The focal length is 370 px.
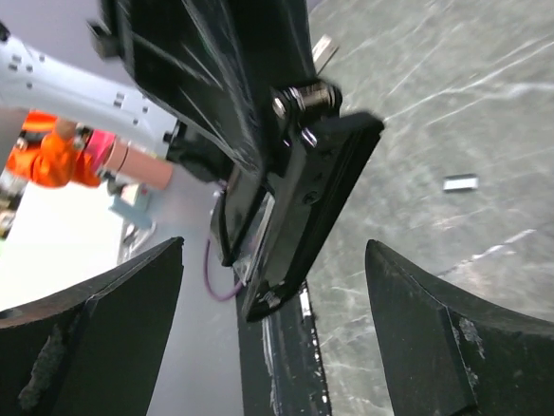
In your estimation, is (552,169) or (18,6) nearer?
(552,169)

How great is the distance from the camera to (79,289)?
0.311 feet

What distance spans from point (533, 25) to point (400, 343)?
0.337 meters

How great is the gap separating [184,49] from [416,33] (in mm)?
352

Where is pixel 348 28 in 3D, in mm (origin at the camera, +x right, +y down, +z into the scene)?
(101, -253, 516)

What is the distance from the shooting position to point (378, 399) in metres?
0.302

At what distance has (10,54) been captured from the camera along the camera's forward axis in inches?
15.25

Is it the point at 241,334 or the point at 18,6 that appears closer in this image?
the point at 241,334

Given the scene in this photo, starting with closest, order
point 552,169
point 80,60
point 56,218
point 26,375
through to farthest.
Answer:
point 26,375
point 552,169
point 80,60
point 56,218

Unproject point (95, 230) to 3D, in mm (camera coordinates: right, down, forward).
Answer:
(-1080, 132, 2237)

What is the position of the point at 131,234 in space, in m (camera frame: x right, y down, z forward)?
(-0.337, 0.060, 0.872)

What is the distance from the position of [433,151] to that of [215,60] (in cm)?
26.8

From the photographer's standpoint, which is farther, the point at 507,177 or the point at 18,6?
the point at 18,6

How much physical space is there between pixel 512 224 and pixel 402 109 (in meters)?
0.172

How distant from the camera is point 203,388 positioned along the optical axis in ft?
1.570

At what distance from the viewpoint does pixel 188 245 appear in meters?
0.651

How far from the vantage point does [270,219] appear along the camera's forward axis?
0.491ft

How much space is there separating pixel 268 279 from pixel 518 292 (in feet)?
0.618

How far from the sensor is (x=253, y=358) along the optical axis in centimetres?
42.5

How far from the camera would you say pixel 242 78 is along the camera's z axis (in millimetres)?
131

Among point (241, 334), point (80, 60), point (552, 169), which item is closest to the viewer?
point (552, 169)

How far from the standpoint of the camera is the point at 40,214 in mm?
2212

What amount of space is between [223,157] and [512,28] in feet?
1.086
